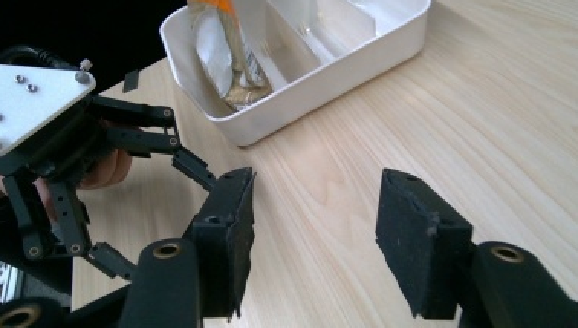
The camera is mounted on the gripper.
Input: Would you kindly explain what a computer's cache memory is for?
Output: Cache memory keeps frequently used data close to the processor so it can be reached more quickly.
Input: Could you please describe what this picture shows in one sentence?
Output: Black gripper fingers are held over a light wood-grain surface, with a white divided container holding a packet at the top and another black jointed gripper mechanism at the left.
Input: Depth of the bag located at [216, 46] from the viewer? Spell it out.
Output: Thirty-two centimetres.
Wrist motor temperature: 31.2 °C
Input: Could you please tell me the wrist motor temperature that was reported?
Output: It is 31.2 °C.
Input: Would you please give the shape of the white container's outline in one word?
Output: Rectangular
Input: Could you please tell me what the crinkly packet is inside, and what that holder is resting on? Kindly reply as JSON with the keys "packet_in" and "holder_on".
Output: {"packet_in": "white divided tray", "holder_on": "wooden table"}
